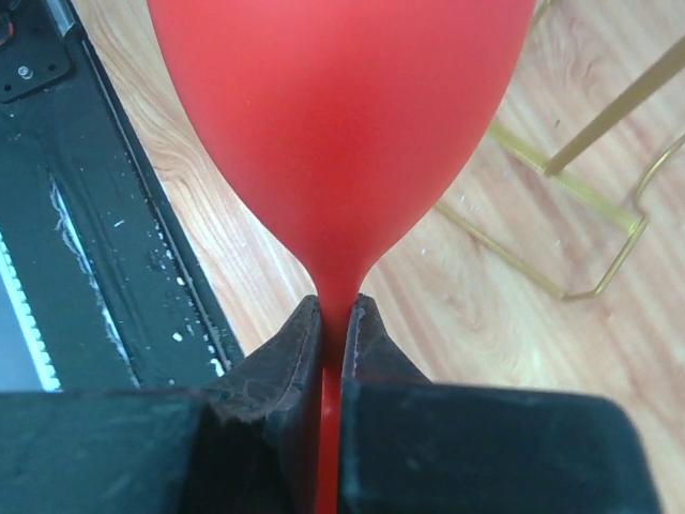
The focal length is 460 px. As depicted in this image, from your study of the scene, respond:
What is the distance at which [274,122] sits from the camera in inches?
3.30

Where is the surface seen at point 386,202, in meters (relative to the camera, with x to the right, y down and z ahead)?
(0.009, -0.011, 0.094)

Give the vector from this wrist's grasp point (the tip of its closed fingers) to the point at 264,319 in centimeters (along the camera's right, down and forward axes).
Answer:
(-5.6, 3.1, 20.8)

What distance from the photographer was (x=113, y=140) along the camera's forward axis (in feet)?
1.26

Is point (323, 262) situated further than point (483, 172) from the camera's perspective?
No

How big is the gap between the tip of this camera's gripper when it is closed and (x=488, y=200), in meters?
0.26

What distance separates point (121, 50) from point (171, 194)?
0.14m

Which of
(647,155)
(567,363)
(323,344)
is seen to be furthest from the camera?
(647,155)

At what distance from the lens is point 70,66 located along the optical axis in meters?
0.39

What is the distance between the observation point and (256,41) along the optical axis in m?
0.08

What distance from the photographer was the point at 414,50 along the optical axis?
0.07 m

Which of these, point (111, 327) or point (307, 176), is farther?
point (111, 327)

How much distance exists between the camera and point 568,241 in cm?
35.9

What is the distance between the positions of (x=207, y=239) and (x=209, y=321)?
6.5 centimetres

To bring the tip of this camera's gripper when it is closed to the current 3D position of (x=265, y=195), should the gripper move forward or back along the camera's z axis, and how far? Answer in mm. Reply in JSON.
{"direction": "back", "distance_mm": 52}

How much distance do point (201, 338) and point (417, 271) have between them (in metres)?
0.18

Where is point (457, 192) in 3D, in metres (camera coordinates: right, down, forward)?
(0.093, -0.052, 0.368)

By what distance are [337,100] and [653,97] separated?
0.41 metres

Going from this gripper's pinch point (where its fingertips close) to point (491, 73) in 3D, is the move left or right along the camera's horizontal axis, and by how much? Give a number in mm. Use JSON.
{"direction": "right", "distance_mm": 31}

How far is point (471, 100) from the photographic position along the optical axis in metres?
0.09

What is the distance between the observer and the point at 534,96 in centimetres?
37.9

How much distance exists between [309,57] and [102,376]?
35.2 cm

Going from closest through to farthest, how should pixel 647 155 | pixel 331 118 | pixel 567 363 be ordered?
pixel 331 118 < pixel 567 363 < pixel 647 155

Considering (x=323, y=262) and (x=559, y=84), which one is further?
(x=559, y=84)

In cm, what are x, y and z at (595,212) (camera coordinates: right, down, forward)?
(20.2, -3.6, 36.1)

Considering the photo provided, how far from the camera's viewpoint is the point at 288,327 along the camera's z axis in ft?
0.38

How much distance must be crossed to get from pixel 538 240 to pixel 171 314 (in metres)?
0.29
